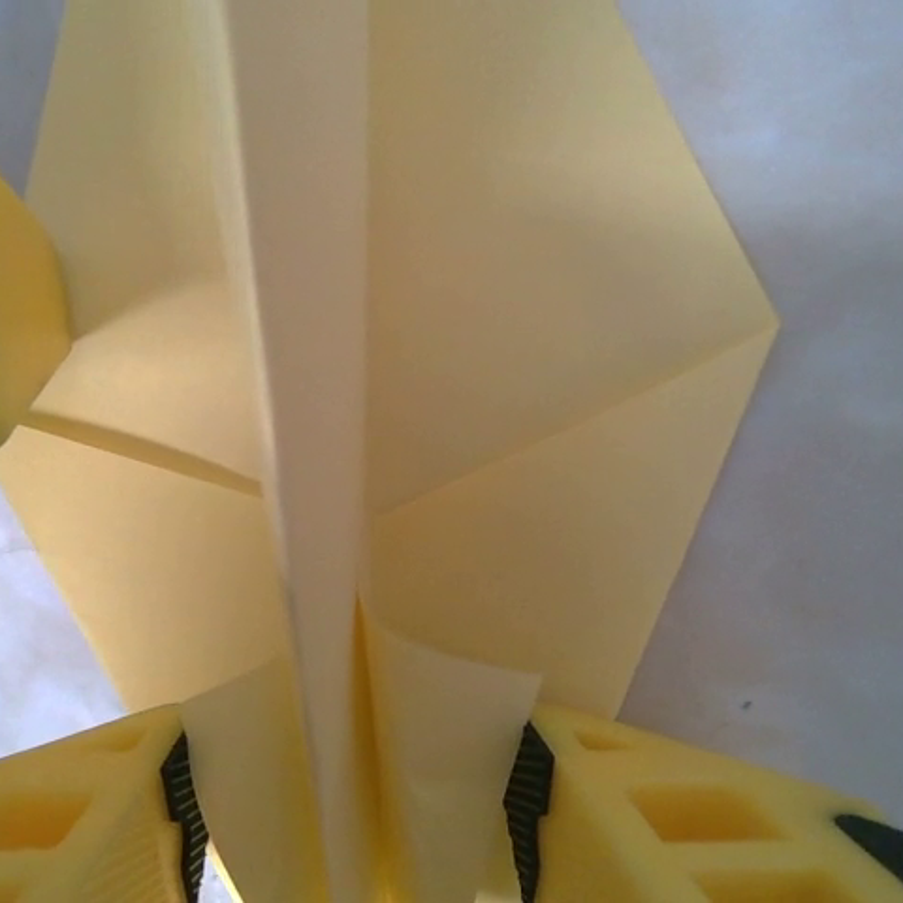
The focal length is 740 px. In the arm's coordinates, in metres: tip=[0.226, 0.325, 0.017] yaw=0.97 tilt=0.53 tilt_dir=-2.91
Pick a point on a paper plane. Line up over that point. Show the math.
Paper plane: pixel (506, 283)
Going straight down, the gripper lands at: (360, 739)
Gap right in the image ~ 0.017 m
Gap up in the image ~ 0.057 m
Image right, in the arm's axes = (cos(yaw), sin(yaw)) = (cos(0.97), sin(0.97)) = (0.565, 0.825)
Image up, in the arm's axes = (-sin(yaw), cos(yaw)) = (-0.825, 0.565)
Move = gap right * image right + gap up * image up = 0.017 * (0.565, 0.825) + 0.057 * (-0.825, 0.565) = (-0.037, 0.046) m
Target = tip + move = (0.226, 0.325) + (-0.037, 0.046) = (0.189, 0.371) m
Length of the move = sqrt((-0.037)**2 + 0.046**2) = 0.059 m
Lined up already (within 0.02 m)? 0.059 >= 0.02, so no
